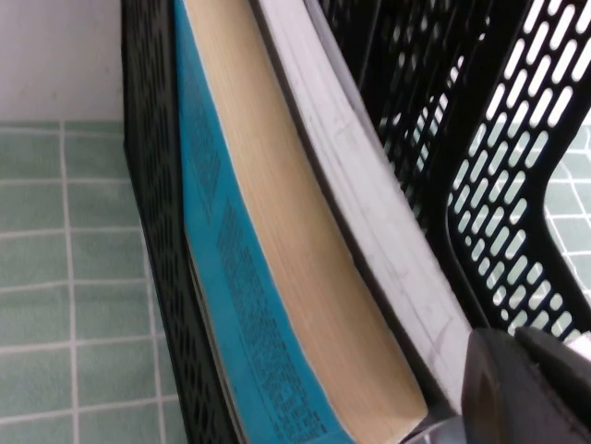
Estimate depth: the cream page block at column 305, row 240. Answer in inches. Roughly is fine. Answer in a sentence.
By my estimate, the cream page block at column 305, row 240 is 6 in from the camera.
What's the distance to the surface at column 250, row 379 from the camera position? Answer in inches. Roughly is fine. Answer in a sentence.
In camera coordinates, the surface at column 250, row 379 has a depth of 8 in.
What's the depth to the surface at column 82, row 188? Answer in inches. Roughly is fine. Answer in a sentence.
In this image, the depth of the surface at column 82, row 188 is roughly 17 in.
Is the surface at column 115, row 144 more distant from the camera than 40 in?
No
Depth comparison between the surface at column 326, row 207 and the surface at column 97, row 325: which is farther? Answer in a sentence.
Depth comparison of the surface at column 326, row 207 and the surface at column 97, row 325: the farther is the surface at column 97, row 325.
From this vantage point, how far off is the surface at column 16, row 276? Answer in inches. Roughly is fine. Answer in a sentence.
The estimated depth of the surface at column 16, row 276 from the camera is 15 in.
